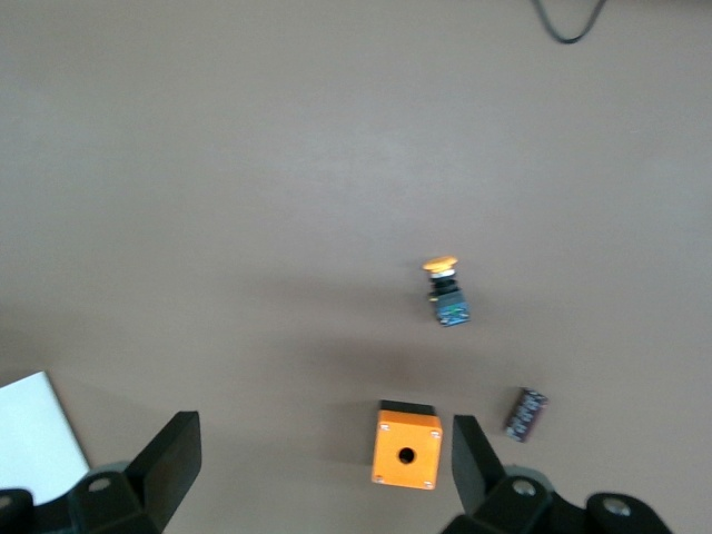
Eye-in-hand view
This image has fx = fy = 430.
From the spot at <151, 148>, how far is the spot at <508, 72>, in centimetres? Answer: Around 44.3 cm.
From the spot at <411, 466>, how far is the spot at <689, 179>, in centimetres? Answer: Around 47.0 cm.
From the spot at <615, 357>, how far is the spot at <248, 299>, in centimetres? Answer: Around 46.6 cm.
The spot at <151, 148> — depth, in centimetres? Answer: Around 53.4 cm.
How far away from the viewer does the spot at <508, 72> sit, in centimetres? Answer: Around 50.1 cm.
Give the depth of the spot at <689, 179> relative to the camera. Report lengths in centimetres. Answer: Around 50.3 cm.
